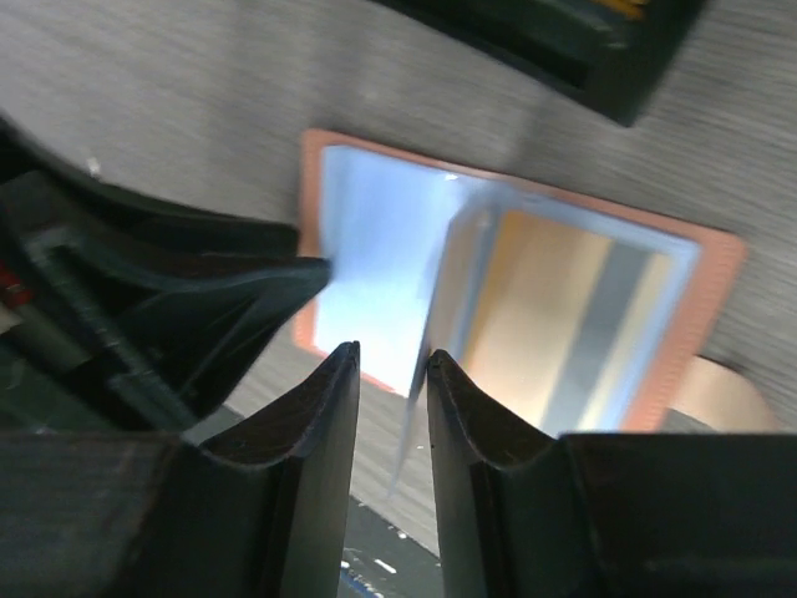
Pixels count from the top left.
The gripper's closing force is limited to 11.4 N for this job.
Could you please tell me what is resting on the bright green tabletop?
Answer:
The surface is actually grey rather than bright green, and an open, book-like object rests on it.
How far in front of the tool tip does the point at (561, 310) sit along the gripper's pointing direction, ignoring sideways offset? (Unit: millimetres) Answer in JSON.
Answer:
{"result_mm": 22}
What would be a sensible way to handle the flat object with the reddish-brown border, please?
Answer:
Grip it gently by its edge
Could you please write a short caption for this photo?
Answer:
Black gripper fingers hover over an open, book-like object on a grey surface.
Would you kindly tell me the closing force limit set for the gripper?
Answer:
11.4 N
